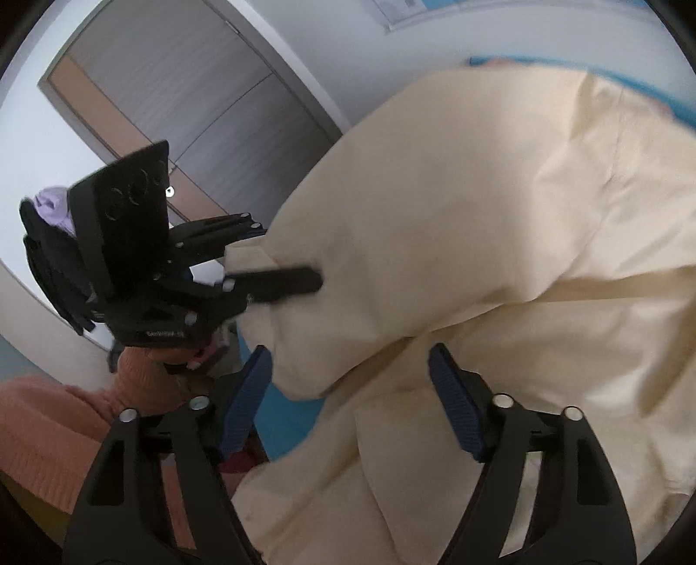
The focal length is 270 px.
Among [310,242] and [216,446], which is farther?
[310,242]

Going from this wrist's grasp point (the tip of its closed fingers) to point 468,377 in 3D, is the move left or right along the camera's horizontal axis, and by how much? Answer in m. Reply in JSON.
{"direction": "right", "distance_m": 0.042}

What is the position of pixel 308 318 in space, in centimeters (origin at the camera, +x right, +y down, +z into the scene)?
(-2.5, 1.8, 15.5)

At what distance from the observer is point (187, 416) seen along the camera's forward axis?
0.214ft

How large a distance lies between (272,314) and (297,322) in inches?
0.65

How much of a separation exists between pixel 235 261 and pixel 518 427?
0.17 metres

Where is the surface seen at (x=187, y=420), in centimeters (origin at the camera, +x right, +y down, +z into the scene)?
(-4.9, 4.0, 6.3)

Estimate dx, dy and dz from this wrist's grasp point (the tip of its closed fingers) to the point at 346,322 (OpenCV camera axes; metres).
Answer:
(-0.003, -0.017, 0.022)

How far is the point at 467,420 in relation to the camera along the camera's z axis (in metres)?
0.07

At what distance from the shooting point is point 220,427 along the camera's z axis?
0.07m

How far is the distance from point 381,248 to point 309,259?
0.04 meters

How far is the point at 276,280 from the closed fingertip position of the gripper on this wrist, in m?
0.06

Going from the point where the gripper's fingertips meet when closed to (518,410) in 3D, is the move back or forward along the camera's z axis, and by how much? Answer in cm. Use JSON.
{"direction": "back", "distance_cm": 6.2}

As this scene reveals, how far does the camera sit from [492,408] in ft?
0.23

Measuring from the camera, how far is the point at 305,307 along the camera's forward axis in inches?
6.13

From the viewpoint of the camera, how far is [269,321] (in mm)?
157

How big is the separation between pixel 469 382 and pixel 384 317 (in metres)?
0.07

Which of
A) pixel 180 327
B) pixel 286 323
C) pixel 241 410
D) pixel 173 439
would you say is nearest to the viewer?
pixel 173 439

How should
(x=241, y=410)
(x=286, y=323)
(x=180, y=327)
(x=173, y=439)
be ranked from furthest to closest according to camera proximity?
1. (x=286, y=323)
2. (x=180, y=327)
3. (x=241, y=410)
4. (x=173, y=439)

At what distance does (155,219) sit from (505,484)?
6.88 inches

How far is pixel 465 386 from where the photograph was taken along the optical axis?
0.08m

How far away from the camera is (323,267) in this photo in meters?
0.15

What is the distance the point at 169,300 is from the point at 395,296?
0.13m

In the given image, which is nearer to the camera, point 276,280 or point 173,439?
point 173,439

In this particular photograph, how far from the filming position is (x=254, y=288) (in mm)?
141

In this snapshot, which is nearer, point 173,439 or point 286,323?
point 173,439

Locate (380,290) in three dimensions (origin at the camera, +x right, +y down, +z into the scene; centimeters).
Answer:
(1.6, 0.2, 14.4)
